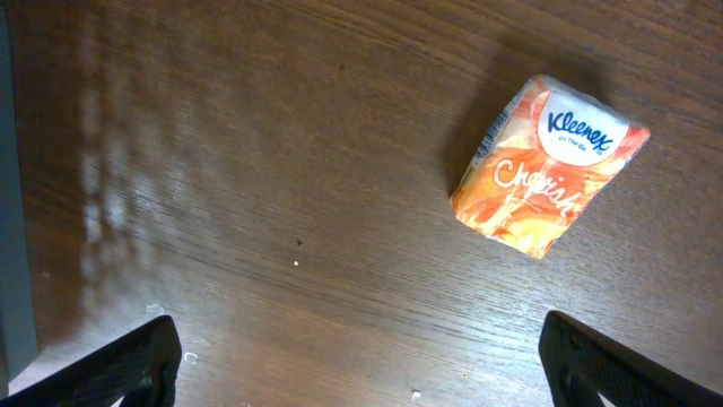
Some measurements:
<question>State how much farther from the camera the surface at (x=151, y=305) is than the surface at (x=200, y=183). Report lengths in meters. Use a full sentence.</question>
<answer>Subtracting the depth of the surface at (x=200, y=183) from that of the surface at (x=151, y=305) gives 0.049 metres.</answer>
